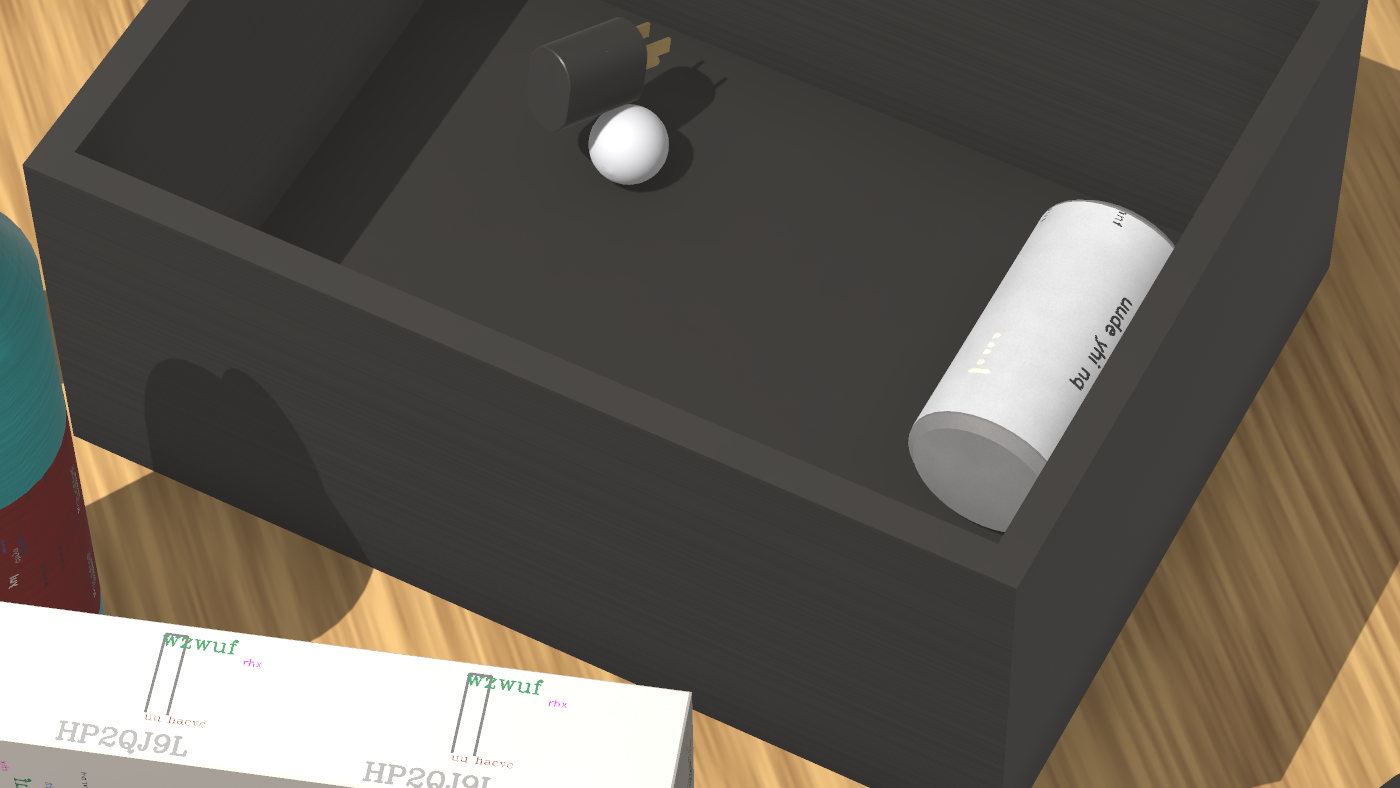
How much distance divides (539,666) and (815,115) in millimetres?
284

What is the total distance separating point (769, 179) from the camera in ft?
6.817

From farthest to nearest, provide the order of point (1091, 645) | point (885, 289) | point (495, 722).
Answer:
point (885, 289), point (1091, 645), point (495, 722)

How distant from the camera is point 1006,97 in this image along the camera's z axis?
204.9 cm

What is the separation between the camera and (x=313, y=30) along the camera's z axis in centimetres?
203.8

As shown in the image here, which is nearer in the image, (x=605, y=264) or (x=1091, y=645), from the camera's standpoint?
(x=1091, y=645)

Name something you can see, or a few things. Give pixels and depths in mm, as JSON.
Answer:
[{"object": "can", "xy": [1034, 357], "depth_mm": 1943}]

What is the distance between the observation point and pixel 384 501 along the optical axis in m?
1.930

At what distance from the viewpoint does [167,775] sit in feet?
5.528

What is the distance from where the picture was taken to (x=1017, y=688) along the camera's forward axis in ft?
5.984

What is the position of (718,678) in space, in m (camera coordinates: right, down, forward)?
(0.007, 0.105, 1.907)

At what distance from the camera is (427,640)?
1954 millimetres

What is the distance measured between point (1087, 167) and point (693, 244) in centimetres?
16.0

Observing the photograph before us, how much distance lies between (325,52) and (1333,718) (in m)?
0.481

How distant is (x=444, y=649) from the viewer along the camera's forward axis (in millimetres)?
1951

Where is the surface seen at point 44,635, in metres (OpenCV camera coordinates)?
(-0.217, 0.080, 1.707)

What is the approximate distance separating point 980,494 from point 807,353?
4.29 inches

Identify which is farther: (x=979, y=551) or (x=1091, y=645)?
(x=1091, y=645)
